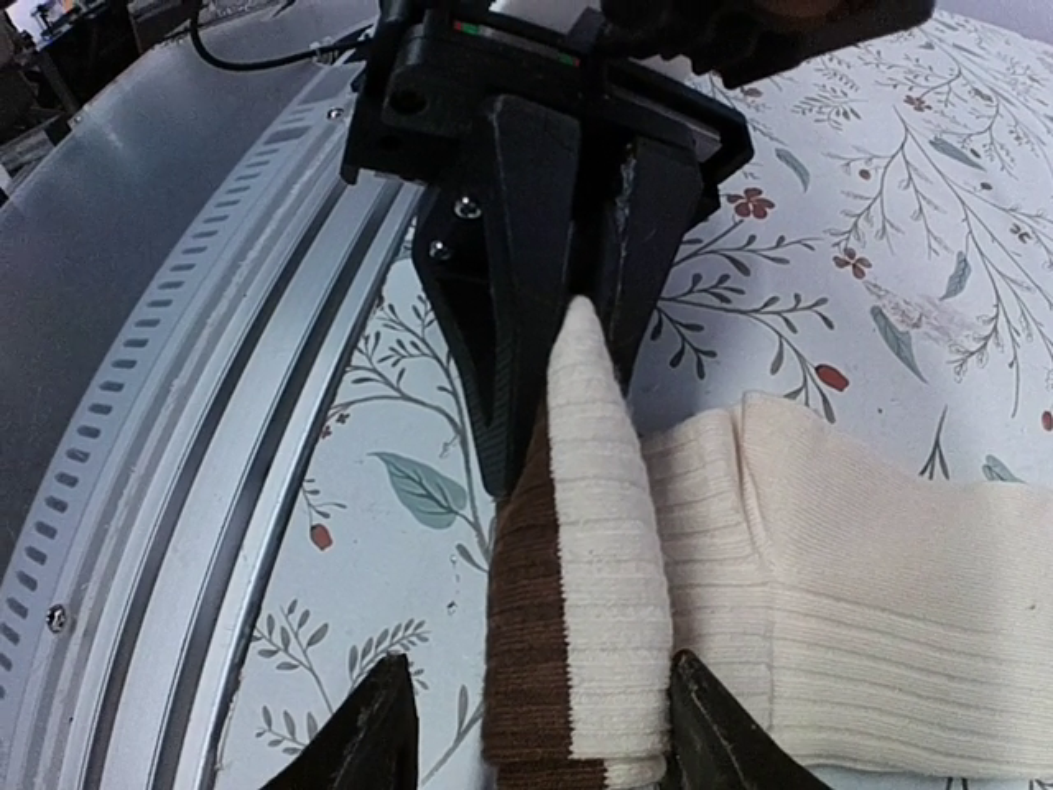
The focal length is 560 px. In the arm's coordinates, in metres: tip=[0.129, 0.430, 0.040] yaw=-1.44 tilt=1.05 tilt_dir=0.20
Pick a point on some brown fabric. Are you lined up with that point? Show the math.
Brown fabric: pixel (528, 687)
Spot straight below the gripper: (536, 678)
Error right in the picture ≈ 0.002 m
Error up in the picture ≈ -0.003 m
Picture right, in the arm's axes = (cos(yaw), sin(yaw)) = (cos(-1.44), sin(-1.44)) = (0.130, -0.991)
Picture up, in the arm's axes = (-sin(yaw), cos(yaw)) = (0.991, 0.130)
Move = error right * picture right + error up * picture up = 0.002 * (0.130, -0.991) + (-0.003) * (0.991, 0.130) = (-0.003, -0.002) m
Goal = tip + move = (0.129, 0.430) + (-0.003, -0.002) = (0.126, 0.428) m
Distance to move = sqrt((-0.003)^2 + (-0.002)^2) = 0.004 m
Lined up (within 0.02 m)? 0.004 < 0.02, so yes
